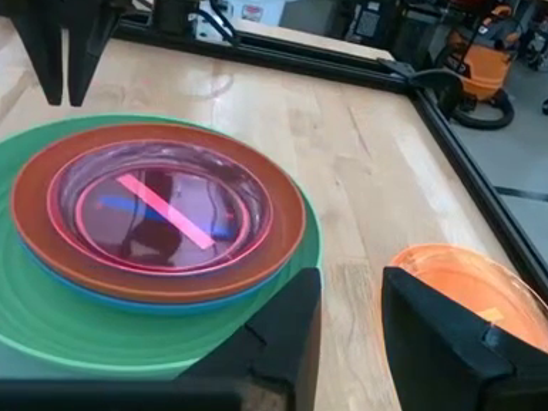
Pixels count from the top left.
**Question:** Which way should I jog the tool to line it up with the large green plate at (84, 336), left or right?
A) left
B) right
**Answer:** A)

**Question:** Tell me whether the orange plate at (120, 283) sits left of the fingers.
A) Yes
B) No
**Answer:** A)

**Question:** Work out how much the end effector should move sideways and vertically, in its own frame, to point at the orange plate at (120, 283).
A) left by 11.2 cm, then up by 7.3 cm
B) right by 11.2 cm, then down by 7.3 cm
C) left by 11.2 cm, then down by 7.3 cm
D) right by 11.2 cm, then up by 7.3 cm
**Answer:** C)

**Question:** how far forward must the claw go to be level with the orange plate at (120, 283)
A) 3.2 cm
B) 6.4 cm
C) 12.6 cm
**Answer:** C)

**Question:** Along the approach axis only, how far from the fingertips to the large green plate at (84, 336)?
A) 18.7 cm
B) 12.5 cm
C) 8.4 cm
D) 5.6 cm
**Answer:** B)

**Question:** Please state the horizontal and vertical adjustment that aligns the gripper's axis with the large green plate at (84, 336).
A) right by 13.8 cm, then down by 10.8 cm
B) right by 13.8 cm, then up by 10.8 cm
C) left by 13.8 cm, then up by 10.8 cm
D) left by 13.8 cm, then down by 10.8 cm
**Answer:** D)

